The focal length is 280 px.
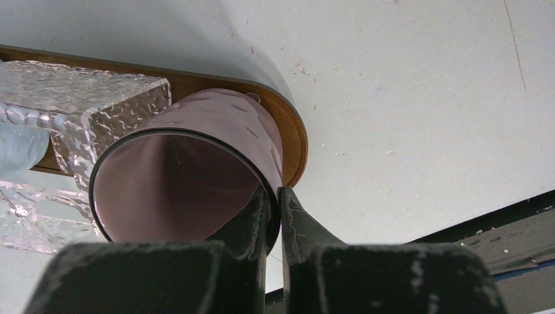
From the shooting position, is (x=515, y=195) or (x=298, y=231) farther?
(x=515, y=195)

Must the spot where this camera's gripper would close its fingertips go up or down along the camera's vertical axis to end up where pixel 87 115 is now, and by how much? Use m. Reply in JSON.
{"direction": "up", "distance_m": 0.037}

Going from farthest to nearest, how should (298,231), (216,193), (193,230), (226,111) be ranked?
1. (216,193)
2. (193,230)
3. (226,111)
4. (298,231)

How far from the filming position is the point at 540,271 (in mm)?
264

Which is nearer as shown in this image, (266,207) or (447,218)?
(266,207)

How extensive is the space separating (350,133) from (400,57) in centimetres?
6.5

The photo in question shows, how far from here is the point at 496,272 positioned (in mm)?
270

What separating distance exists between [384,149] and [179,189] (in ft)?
0.521

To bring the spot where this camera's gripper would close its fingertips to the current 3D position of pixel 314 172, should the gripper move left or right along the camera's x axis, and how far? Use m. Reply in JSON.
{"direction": "right", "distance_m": 0.032}

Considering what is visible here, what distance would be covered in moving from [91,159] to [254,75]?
125 mm

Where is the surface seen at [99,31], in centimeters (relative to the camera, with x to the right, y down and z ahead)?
(-13.6, -9.5, 21.0)

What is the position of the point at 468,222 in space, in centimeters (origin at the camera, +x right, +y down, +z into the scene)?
(16.9, 5.8, 25.0)

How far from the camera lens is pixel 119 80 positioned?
176 millimetres

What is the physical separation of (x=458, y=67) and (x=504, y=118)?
0.055 metres

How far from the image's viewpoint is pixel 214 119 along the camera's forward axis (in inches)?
5.01

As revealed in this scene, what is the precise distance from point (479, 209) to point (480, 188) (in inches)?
0.83

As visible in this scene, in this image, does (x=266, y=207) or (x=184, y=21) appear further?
(x=184, y=21)

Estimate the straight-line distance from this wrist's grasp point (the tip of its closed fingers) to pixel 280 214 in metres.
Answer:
0.026

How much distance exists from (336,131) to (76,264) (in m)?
0.207

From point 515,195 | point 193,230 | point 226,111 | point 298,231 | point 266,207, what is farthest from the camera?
point 515,195

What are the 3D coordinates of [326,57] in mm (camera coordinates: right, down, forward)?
(34, -72, 202)

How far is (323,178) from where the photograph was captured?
0.806 ft

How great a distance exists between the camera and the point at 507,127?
0.688 ft

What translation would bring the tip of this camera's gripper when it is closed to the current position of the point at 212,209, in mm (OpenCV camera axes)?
(-43, 15, 36)

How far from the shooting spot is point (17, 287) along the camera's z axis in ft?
1.199

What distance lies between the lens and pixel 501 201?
0.237 metres

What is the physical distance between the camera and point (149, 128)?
11.1 centimetres
